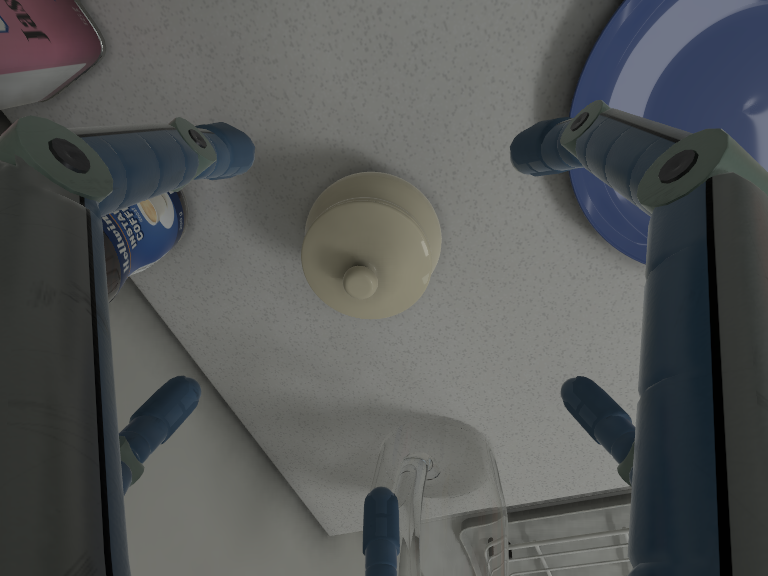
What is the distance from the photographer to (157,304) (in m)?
0.393

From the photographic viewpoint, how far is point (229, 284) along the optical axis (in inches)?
14.75

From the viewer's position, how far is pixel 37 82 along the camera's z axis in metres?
0.270

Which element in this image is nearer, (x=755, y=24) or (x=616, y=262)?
(x=755, y=24)

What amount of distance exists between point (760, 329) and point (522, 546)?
61.4 cm

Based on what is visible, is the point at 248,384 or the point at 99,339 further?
the point at 248,384

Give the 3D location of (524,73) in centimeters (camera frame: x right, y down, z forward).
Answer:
(8.3, -12.7, 27.6)

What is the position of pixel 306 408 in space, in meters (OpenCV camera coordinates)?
(-0.073, 0.113, 0.436)

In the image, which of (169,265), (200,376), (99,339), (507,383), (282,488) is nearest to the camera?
(99,339)

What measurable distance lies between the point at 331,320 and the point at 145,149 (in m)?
0.301

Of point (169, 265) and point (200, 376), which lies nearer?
point (169, 265)

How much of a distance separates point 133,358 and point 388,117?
26.7 centimetres

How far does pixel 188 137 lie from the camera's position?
10.7 cm

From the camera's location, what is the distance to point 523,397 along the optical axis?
401 millimetres

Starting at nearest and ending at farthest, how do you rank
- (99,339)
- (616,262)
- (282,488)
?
1. (99,339)
2. (616,262)
3. (282,488)

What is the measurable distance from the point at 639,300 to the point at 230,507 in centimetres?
38.0

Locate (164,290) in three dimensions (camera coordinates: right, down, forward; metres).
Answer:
(-0.181, 0.002, 0.384)

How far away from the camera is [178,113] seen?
0.310 meters

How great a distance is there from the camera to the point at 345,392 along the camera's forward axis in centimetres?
42.0

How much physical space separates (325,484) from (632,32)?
46.2cm

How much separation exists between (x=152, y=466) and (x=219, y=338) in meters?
0.110

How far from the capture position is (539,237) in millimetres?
327

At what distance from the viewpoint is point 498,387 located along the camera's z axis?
39.9cm
